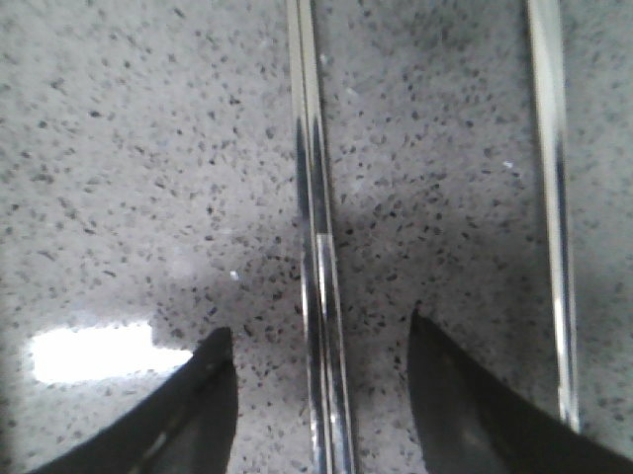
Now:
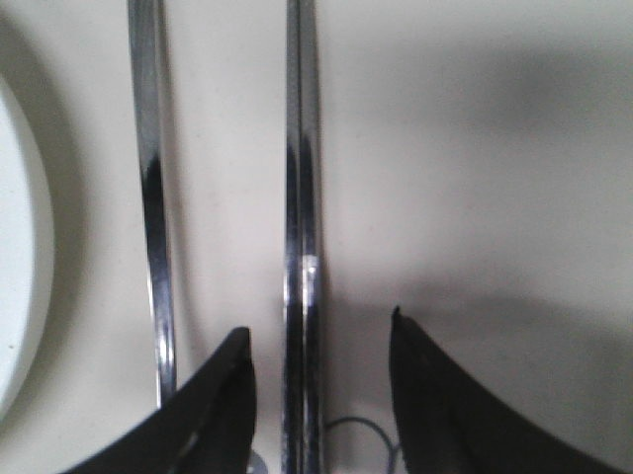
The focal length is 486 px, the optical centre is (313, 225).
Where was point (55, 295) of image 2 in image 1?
out of view
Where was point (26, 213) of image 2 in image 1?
out of view
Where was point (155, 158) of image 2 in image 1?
out of view
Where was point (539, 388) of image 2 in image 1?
out of view
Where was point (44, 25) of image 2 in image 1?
out of view
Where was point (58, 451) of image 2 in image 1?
out of view
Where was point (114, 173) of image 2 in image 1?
out of view
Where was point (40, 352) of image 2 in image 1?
out of view
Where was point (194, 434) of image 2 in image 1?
on the gripper
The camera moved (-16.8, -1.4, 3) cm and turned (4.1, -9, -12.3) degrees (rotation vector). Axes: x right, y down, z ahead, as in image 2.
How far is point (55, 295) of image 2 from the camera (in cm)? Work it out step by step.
In image 1: out of view, so can't triangulate
Depth: about 15.1 cm
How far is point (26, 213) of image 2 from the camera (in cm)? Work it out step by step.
In image 1: out of view, so can't triangulate
Depth: about 14.0 cm
